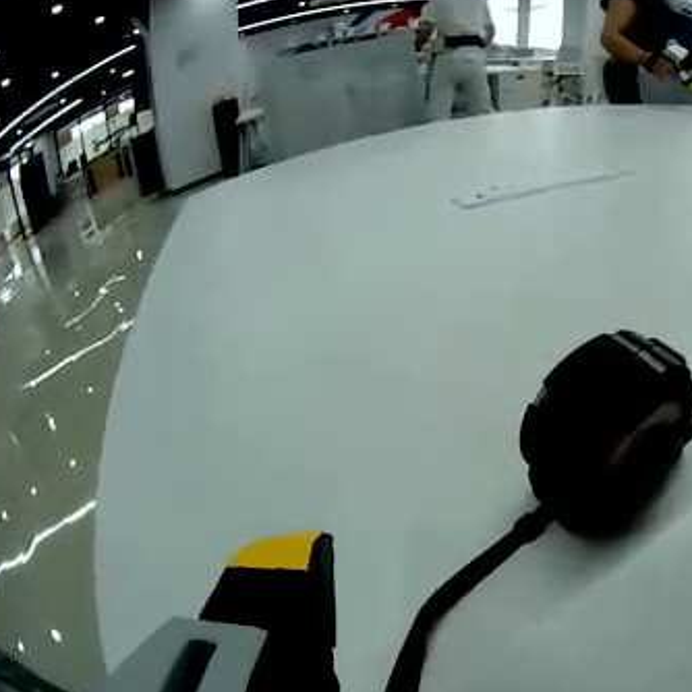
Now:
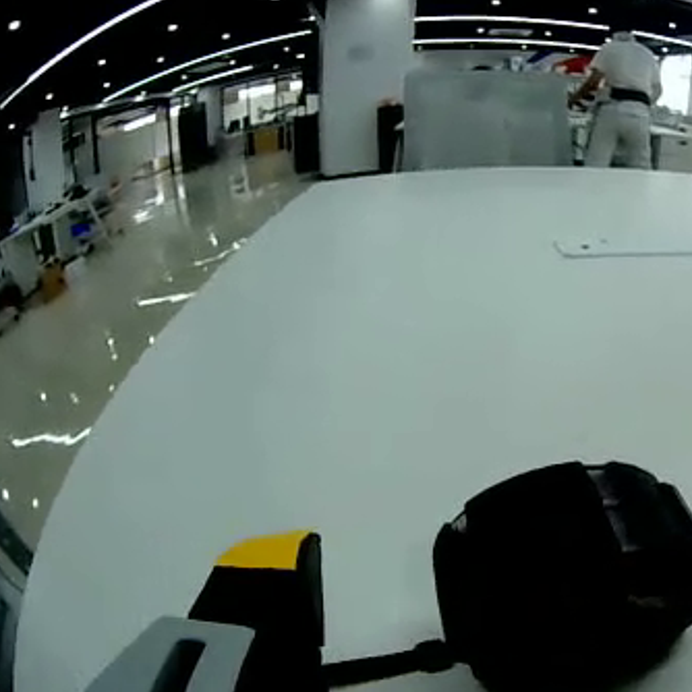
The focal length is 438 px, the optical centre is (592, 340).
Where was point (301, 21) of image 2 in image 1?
[125, 38]
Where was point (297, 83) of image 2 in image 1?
[127, 104]
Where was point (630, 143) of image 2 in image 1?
[469, 88]
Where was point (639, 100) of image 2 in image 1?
[473, 44]
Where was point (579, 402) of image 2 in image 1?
[534, 320]
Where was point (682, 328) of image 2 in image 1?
[588, 246]
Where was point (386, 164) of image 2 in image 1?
[230, 163]
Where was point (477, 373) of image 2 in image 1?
[442, 320]
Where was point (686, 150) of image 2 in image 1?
[524, 83]
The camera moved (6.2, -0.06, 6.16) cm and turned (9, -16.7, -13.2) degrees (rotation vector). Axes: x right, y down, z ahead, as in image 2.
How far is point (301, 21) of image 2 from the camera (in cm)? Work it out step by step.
Same point in image 1: (125, 38)
Lens distortion: too large to triangulate
Depth ~ 327.2 cm
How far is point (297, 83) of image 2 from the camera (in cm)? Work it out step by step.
Same point in image 1: (127, 104)
Lens distortion: too large to triangulate
Depth ~ 381.6 cm
